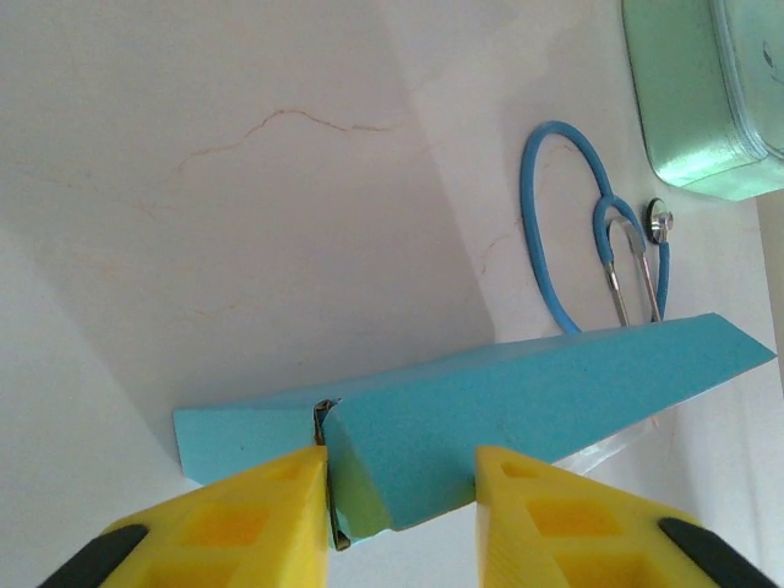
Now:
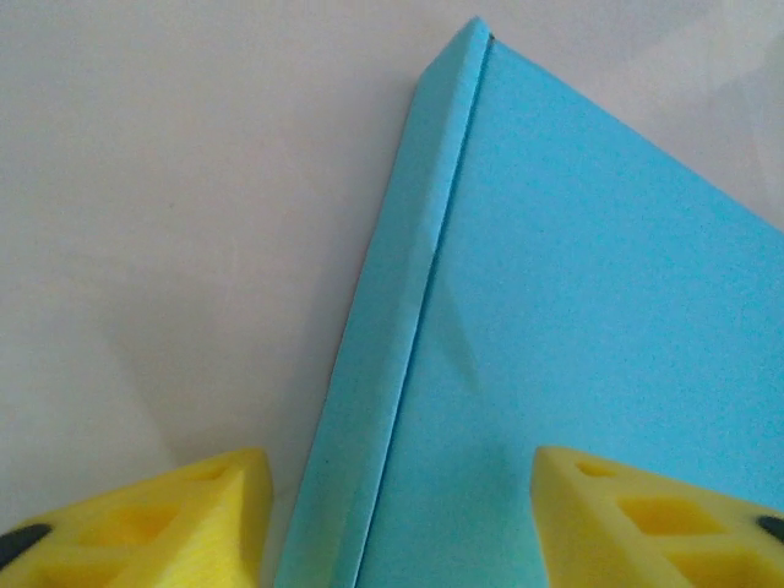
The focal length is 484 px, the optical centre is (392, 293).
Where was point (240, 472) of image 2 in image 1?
on the gripper
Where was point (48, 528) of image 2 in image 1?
on the gripper
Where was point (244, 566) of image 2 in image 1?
on the gripper
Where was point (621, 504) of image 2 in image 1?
on the gripper
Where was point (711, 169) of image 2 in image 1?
[459, 68]
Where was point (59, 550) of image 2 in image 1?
on the gripper
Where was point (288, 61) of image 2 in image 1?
out of view
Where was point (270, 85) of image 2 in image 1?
out of view
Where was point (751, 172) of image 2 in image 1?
[487, 76]
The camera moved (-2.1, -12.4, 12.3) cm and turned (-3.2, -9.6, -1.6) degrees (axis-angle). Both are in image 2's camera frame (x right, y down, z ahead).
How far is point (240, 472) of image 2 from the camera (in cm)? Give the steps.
Same point in image 1: it moves with the camera, so can't triangulate
Estimated depth ≈ 8.0 cm
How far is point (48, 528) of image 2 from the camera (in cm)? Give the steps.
Same point in image 1: it moves with the camera, so can't triangulate
Estimated depth ≈ 6.3 cm
